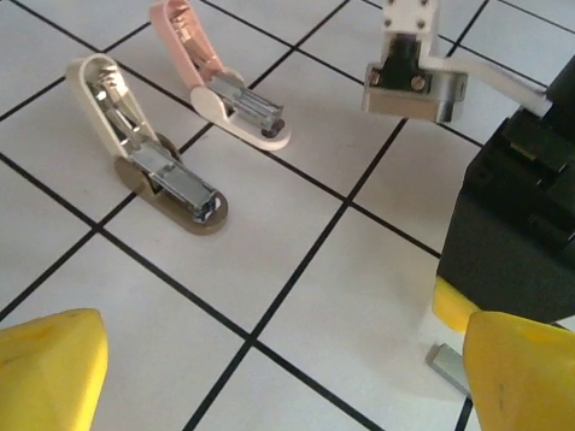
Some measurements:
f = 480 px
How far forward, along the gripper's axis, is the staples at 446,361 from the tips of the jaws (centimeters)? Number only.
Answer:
9
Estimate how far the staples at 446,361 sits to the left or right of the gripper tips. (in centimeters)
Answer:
right: 8
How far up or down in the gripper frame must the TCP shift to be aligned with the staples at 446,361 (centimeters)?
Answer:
down: 12
